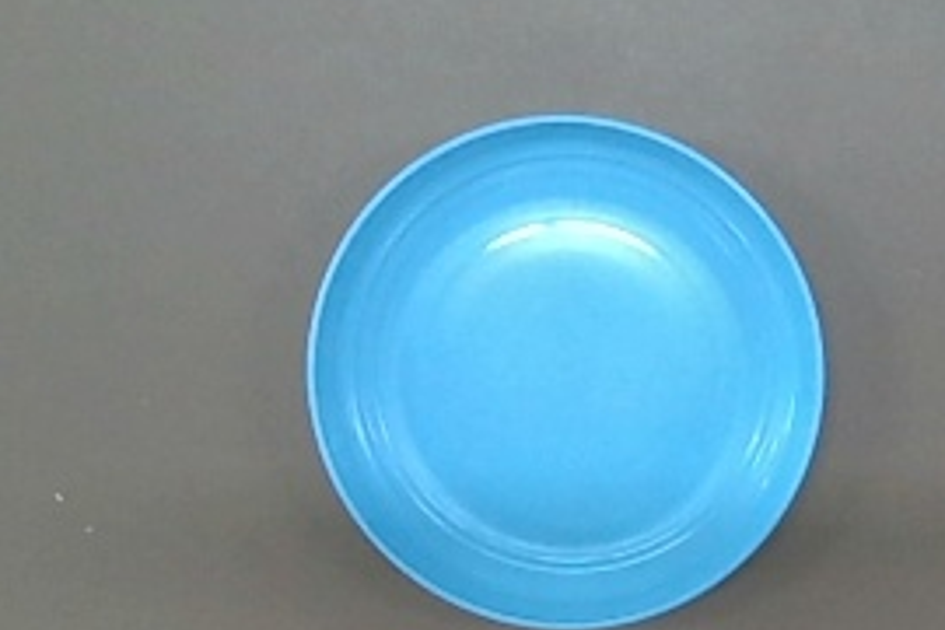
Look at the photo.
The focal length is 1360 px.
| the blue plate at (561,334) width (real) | 198 millimeters |
